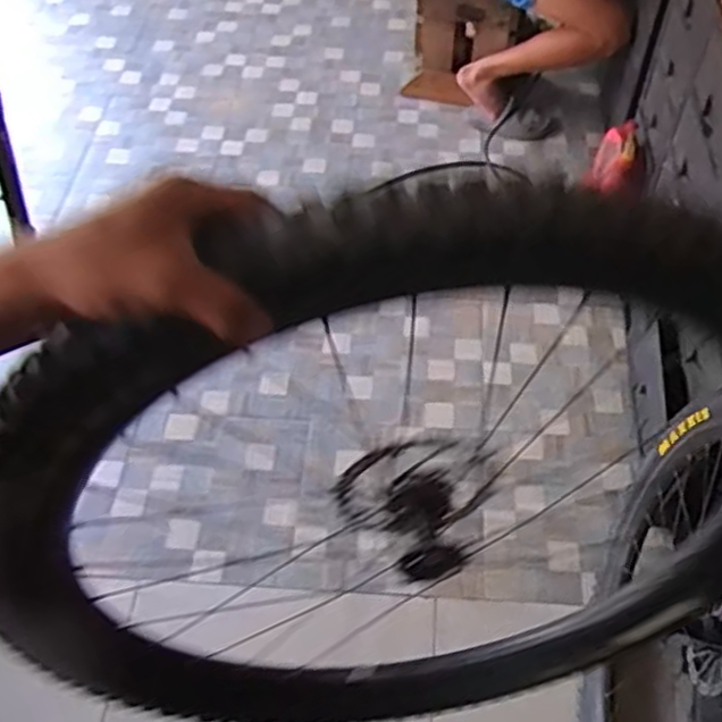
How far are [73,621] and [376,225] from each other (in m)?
0.458

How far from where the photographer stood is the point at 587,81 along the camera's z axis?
239.8 centimetres

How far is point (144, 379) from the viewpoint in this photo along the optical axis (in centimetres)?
45.9

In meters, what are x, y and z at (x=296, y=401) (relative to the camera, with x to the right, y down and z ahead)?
(-0.148, 0.095, 1.827)

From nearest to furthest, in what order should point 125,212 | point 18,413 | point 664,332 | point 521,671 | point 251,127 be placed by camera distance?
1. point 125,212
2. point 18,413
3. point 521,671
4. point 664,332
5. point 251,127

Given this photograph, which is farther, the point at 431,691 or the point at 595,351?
the point at 595,351

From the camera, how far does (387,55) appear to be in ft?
8.255

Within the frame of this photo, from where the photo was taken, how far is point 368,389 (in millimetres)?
1843

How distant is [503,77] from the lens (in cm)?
229.5

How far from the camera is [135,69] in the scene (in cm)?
258.7

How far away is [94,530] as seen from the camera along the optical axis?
5.680ft

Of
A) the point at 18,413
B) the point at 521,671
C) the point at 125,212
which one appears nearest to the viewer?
the point at 125,212

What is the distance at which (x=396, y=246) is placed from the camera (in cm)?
42.1

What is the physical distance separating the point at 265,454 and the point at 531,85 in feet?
4.596

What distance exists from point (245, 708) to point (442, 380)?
3.609ft

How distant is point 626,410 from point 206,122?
1565 millimetres

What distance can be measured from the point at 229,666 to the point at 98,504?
3.264 ft

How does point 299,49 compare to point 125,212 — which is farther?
point 299,49

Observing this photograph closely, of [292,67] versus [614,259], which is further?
[292,67]

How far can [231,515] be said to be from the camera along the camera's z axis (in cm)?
168.9

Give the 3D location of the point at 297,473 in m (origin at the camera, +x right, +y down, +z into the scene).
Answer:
(-0.139, 0.251, 1.735)

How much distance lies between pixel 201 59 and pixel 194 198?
236.3 cm

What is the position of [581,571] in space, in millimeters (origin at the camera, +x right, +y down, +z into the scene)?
(456, 434, 1573)
